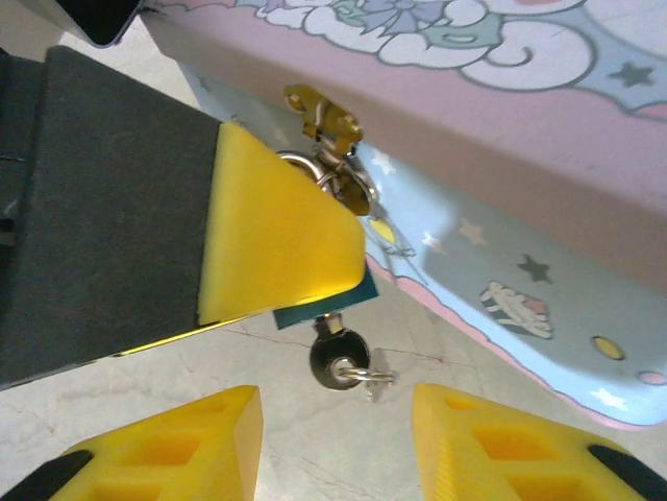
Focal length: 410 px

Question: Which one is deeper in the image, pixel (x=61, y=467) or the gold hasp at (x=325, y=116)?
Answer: The gold hasp at (x=325, y=116).

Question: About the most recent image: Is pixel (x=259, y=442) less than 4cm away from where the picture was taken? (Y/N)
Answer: N.

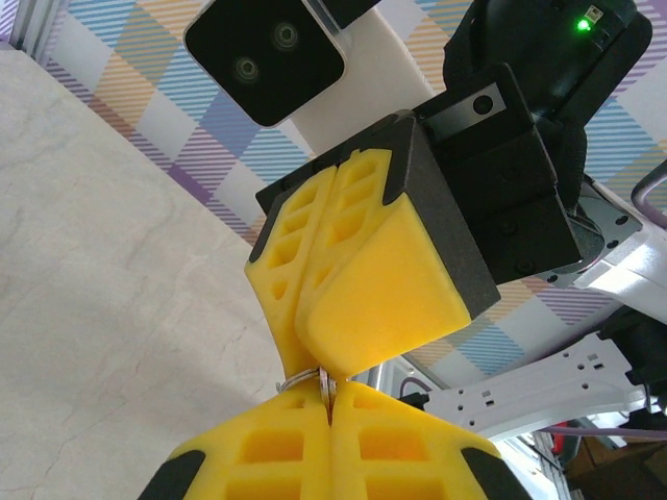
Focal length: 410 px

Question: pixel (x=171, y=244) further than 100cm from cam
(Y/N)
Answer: N.

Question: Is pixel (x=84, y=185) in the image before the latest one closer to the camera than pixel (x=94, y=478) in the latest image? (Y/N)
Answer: Y.

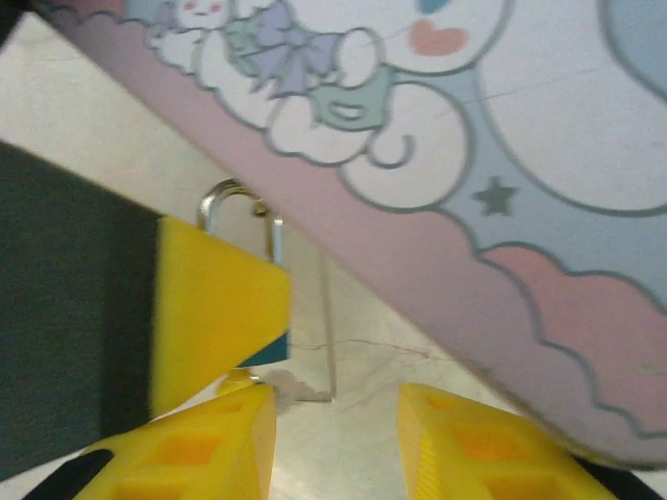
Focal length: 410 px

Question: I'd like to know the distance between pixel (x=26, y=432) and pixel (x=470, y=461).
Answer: 6.6cm.

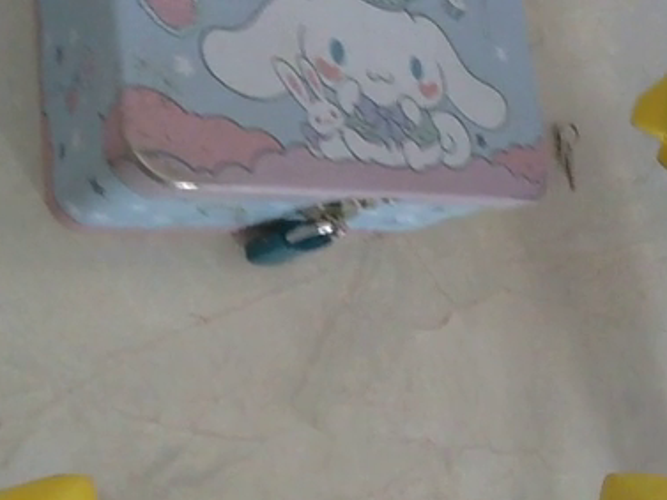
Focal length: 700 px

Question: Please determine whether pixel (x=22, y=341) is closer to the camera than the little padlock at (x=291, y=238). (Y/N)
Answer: Y.

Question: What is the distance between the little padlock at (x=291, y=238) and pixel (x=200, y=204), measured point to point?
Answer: 4.9cm.

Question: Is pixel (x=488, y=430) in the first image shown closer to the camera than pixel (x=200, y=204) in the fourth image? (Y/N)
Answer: Y.

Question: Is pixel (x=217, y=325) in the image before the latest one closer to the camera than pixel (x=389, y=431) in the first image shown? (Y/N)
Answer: Y.

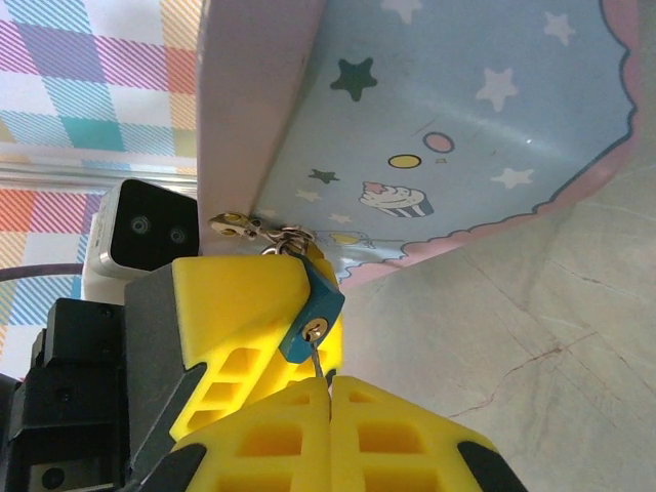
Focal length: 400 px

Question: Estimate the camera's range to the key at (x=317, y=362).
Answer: 12.0cm.

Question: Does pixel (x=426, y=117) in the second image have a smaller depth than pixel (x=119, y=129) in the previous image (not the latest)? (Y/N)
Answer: Y.

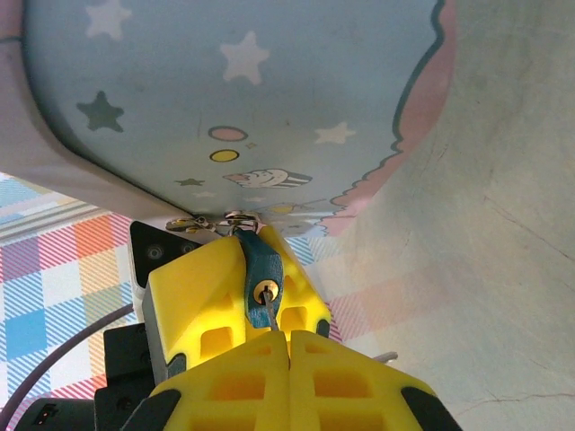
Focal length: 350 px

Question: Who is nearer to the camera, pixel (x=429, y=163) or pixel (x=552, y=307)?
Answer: Pixel (x=552, y=307).

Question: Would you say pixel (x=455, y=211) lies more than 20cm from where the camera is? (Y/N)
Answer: N.

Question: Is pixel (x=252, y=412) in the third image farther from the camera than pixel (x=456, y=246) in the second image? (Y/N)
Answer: N.

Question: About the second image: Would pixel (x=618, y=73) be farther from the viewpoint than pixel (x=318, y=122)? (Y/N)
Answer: Y.

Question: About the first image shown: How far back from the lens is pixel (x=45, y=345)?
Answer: 6.2cm.

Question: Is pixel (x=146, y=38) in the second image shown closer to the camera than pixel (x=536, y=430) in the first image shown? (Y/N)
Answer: N.

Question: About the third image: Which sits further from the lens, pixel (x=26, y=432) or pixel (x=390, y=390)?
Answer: Pixel (x=390, y=390).

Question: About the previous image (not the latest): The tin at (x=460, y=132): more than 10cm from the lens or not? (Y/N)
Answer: N.

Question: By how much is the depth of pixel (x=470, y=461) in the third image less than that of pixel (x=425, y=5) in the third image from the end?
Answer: 18.7cm.

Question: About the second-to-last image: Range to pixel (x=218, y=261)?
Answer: 11.7cm.

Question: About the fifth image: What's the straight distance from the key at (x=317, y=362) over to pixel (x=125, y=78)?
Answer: 62.8cm.

